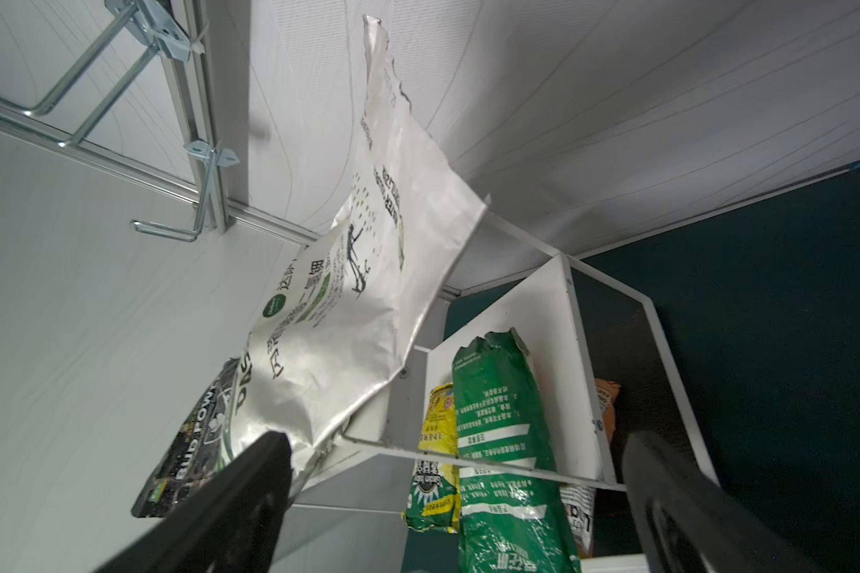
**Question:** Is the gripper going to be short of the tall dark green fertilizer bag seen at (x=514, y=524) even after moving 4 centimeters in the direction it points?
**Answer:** yes

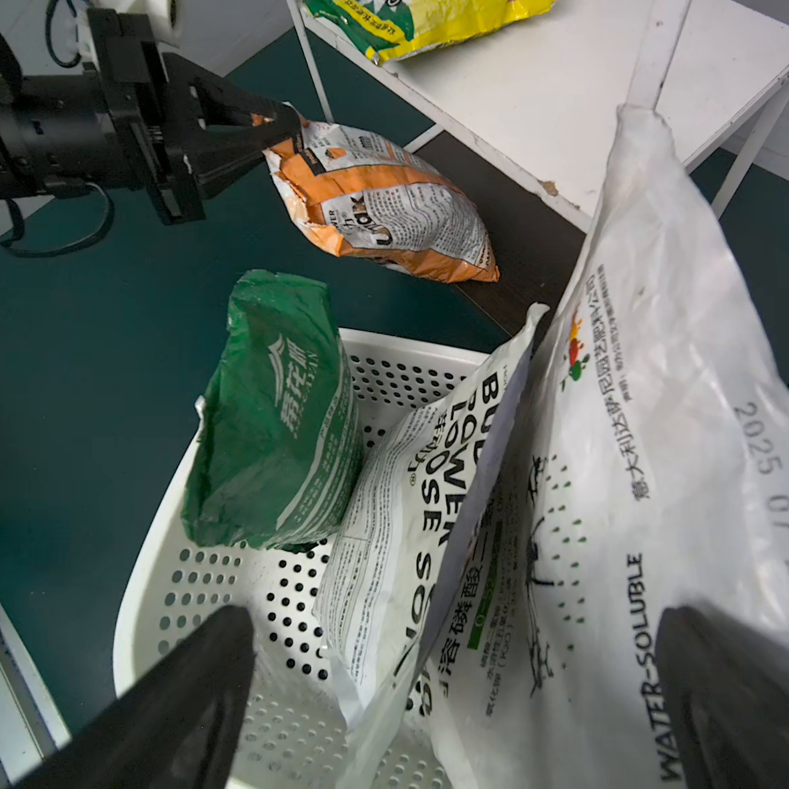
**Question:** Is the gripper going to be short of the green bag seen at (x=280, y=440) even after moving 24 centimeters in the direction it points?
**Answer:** no

